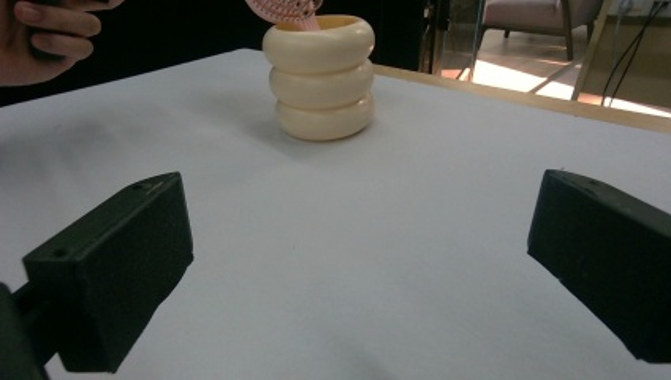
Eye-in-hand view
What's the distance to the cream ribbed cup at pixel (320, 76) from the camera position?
29.8 cm or so.
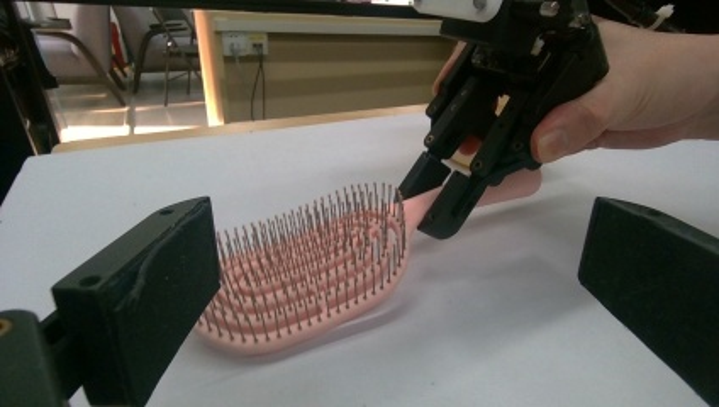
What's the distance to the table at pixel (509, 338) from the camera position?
18.5 cm or so.
